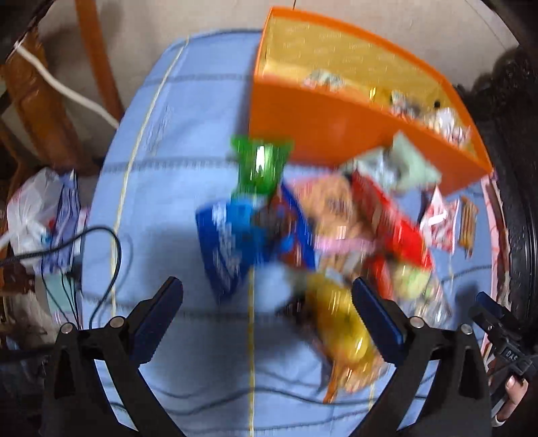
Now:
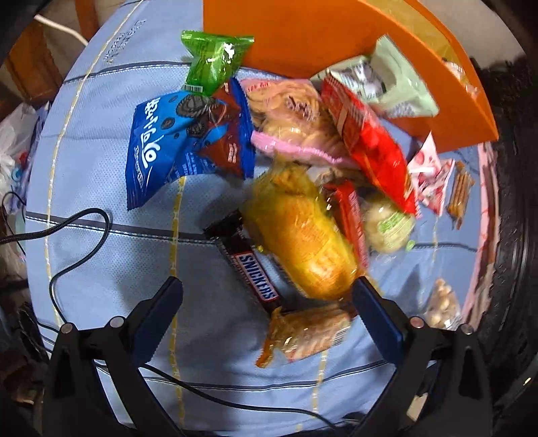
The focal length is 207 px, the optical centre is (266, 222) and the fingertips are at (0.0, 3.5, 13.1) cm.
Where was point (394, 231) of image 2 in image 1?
[415, 283]
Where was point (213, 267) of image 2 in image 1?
[282, 337]
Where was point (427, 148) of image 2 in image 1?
[435, 201]
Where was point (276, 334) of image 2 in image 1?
[338, 376]
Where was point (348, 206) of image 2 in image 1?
[381, 275]
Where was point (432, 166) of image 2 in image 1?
[441, 214]
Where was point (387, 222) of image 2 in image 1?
[410, 278]
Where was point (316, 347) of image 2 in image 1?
[367, 380]
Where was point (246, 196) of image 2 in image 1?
[302, 278]
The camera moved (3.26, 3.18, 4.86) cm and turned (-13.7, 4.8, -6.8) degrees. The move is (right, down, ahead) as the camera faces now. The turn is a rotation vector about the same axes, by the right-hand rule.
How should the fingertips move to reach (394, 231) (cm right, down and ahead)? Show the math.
Same point in image 1: (415, 283)
Lens distortion: too large to triangulate
Depth ≈ 15.1 cm
Right of the camera ≈ 10.8 cm
Down from the camera ≈ 0.8 cm
From the fingertips = (right, down, depth) − fingertips = (10.8, 0.8, 15.1) − (0.0, 3.5, 13.1) = (10.8, -2.7, 2.0) cm
If I closed now, would that point be between the fingertips? no
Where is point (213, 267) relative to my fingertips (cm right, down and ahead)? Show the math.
Same point in image 1: (282, 337)
Lens distortion: too large to triangulate
Depth ≈ 16.0 cm
Right of the camera ≈ -4.3 cm
Down from the camera ≈ 3.7 cm
From the fingertips = (right, down, depth) − fingertips = (-4.3, 3.7, 16.0) − (0.0, 3.5, 13.1) = (-4.3, 0.2, 2.9) cm
If I closed now, would that point be between the fingertips? no
